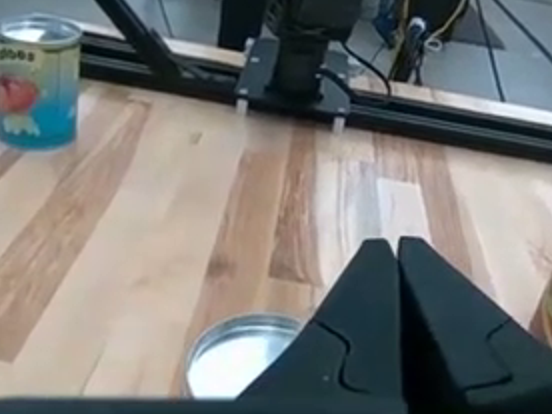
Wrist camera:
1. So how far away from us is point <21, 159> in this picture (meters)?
0.57 m
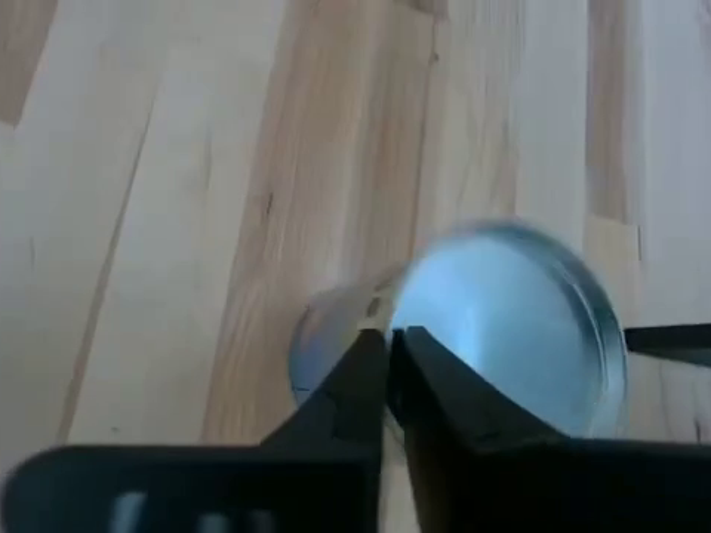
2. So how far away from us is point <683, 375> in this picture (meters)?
0.25 m
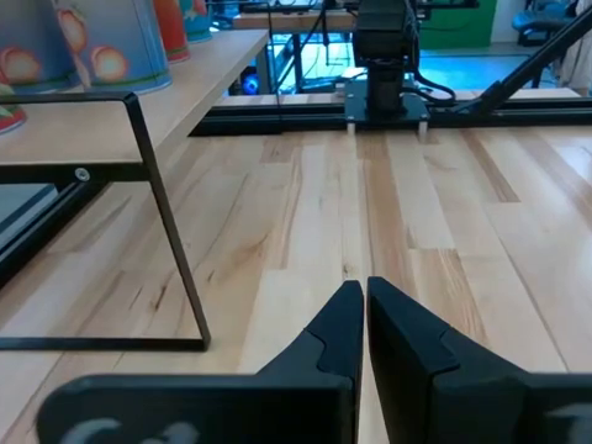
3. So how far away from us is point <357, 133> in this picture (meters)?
0.60 m
